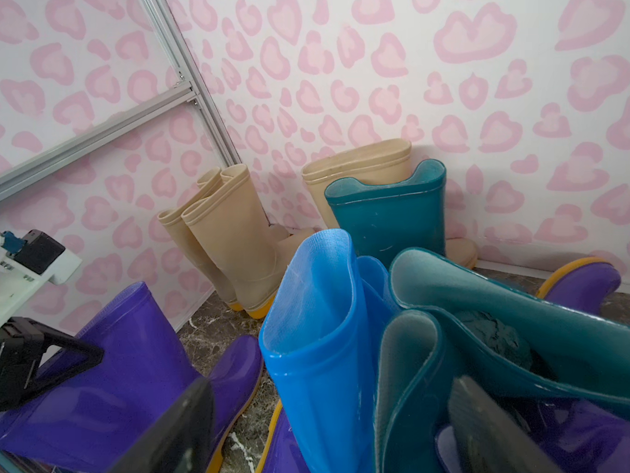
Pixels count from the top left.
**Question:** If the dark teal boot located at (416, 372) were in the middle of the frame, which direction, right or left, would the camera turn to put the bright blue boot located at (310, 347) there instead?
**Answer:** left

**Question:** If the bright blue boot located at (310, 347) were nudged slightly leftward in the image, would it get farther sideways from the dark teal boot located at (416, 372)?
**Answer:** yes

